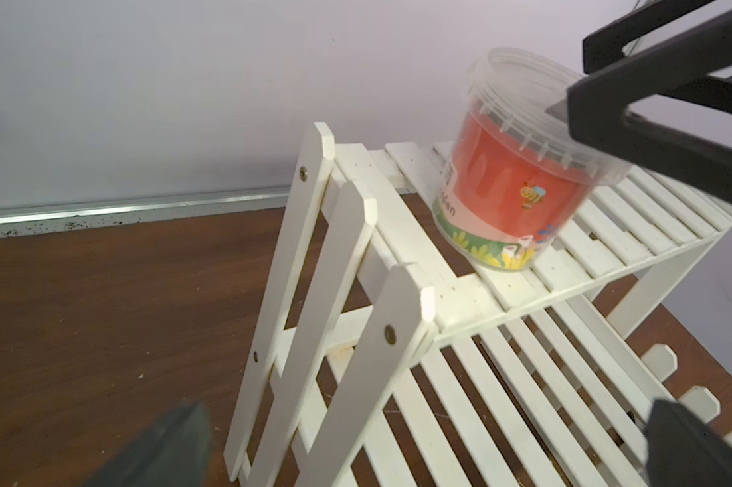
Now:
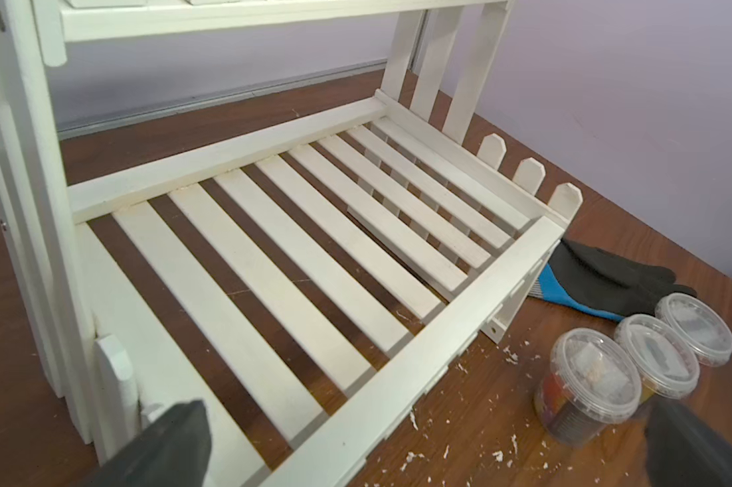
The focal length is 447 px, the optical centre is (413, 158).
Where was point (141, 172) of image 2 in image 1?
[360, 315]
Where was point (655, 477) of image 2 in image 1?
on the gripper
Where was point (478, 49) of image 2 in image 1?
[678, 259]
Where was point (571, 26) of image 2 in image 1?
out of view
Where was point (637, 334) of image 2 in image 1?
out of view
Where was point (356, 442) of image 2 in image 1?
out of view
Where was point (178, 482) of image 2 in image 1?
on the gripper
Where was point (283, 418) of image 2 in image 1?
out of view
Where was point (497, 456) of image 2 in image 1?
out of view
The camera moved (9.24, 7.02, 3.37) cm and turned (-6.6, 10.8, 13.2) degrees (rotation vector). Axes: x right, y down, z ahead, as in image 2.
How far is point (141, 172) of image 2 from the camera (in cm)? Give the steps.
Same point in image 1: (360, 315)
Lens distortion: small, but non-square pixels can throw off triangulation
Depth ≈ 27.5 cm
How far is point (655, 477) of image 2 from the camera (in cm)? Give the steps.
Same point in image 1: it moves with the camera, so can't triangulate
Depth ≈ 8.8 cm
